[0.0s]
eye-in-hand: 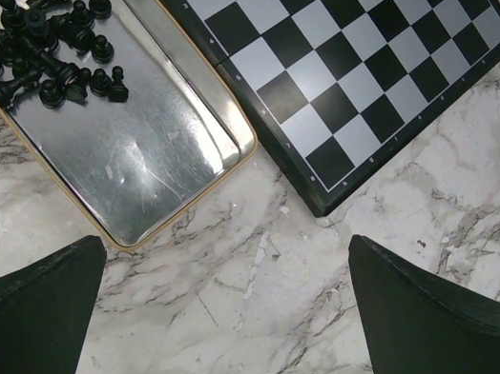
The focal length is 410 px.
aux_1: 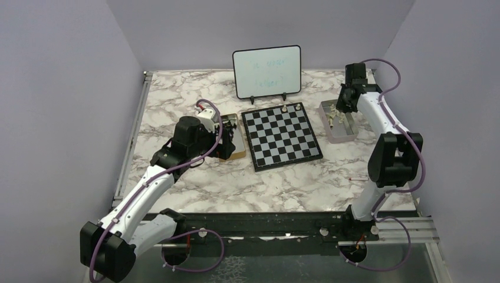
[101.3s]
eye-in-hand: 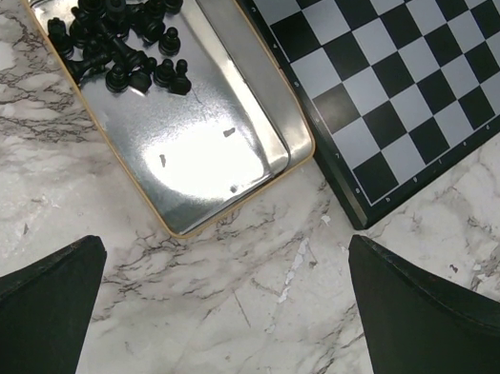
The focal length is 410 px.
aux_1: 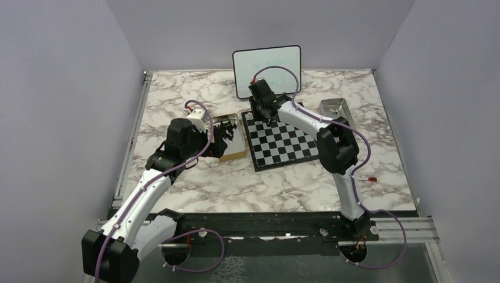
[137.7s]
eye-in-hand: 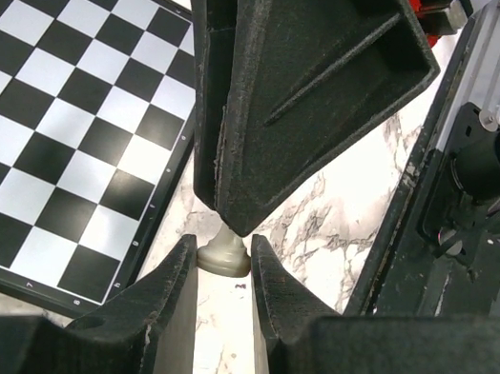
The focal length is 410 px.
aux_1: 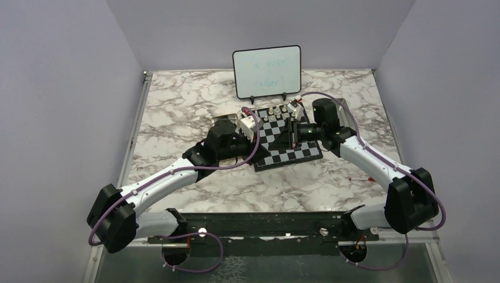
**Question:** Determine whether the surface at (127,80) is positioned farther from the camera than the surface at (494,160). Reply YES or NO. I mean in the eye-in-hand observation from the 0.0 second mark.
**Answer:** NO

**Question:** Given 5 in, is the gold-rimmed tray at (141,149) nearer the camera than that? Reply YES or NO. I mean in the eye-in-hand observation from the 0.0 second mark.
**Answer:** NO

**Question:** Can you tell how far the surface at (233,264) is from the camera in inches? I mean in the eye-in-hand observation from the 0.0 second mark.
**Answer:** 12.3 in or so.

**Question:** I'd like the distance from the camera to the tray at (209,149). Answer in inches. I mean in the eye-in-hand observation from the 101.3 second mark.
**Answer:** About 12.1 in from the camera.

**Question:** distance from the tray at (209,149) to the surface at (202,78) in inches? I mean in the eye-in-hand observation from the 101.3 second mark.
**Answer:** About 2.2 in, straight-line.

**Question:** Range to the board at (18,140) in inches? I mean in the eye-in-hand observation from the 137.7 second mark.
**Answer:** Looks like 11.5 in.

